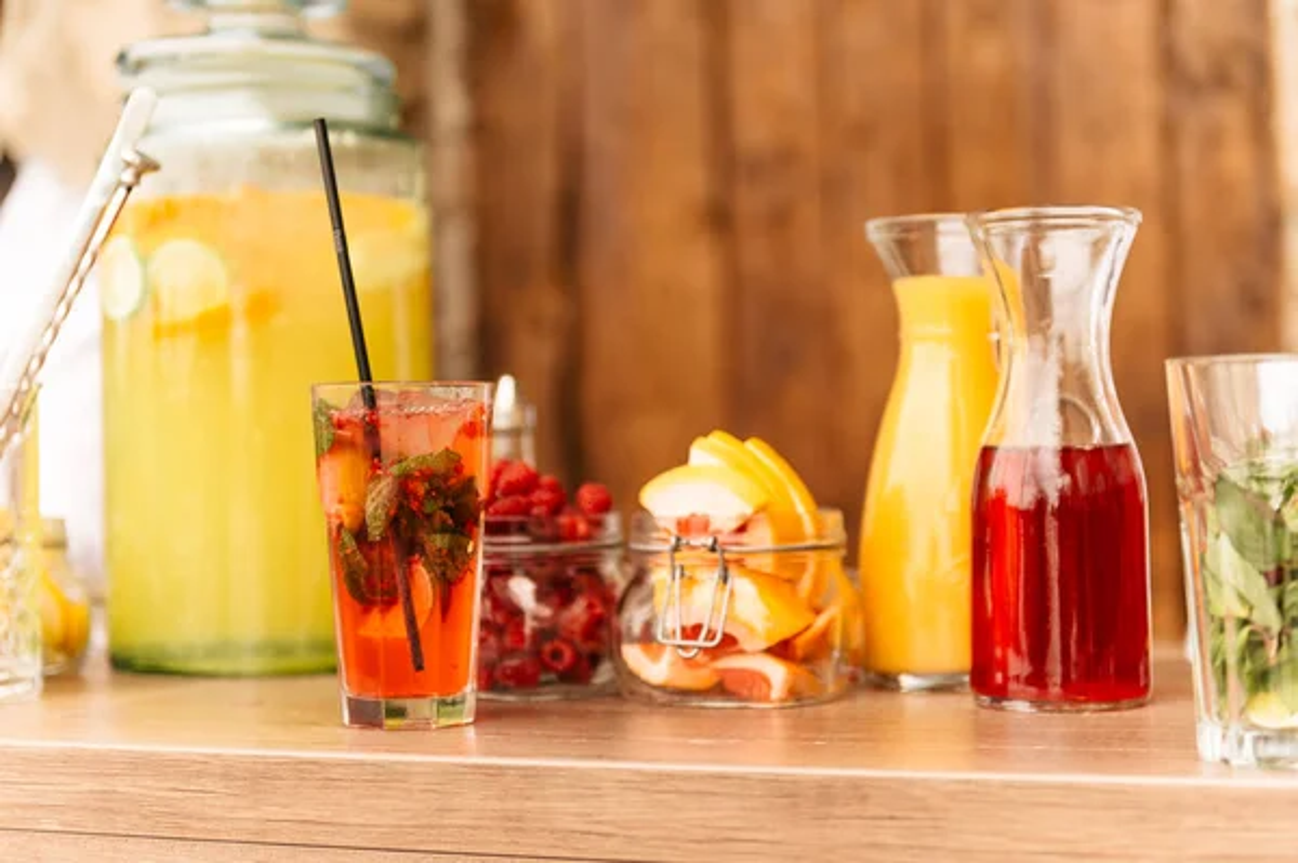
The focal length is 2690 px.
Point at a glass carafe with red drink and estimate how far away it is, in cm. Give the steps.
Location: (1056, 476)
Edges: (1056, 208), (1061, 710)
Apparent size = √((1061 - 1056)² + (710 - 208)²) = 502 px
Actual size ≈ 22.4 cm
Distance = focal length · actual size / apparent size = 2690 · 22.4 / 502 = 120.0 cm
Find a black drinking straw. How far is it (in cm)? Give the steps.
Location: (360, 360)
Edges: (316, 117), (420, 667)
Apparent size = √((420 - 316)² + (667 - 117)²) = 560 px
Actual size ≈ 24.5 cm
Distance = focal length · actual size / apparent size = 2690 · 24.5 / 560 = 117.7 cm
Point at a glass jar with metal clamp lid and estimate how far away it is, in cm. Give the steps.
Location: (734, 617)
Edges: (617, 619), (849, 615)
Apparent size = √((849 - 617)² + (619 - 615)²) = 232 px
Actual size ≈ 10.6 cm
Distance = focal length · actual size / apparent size = 2690 · 10.6 / 232 = 122.9 cm
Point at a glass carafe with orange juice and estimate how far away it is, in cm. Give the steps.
Location: (929, 457)
Edges: (911, 686), (942, 215)
Apparent size = √((942 - 911)² + (686 - 215)²) = 472 px
Actual size ≈ 22.5 cm
Distance = focal length · actual size / apparent size = 2690 · 22.5 / 472 = 128.2 cm
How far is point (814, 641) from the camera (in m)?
1.24
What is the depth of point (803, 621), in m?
1.22
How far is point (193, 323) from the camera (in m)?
1.39
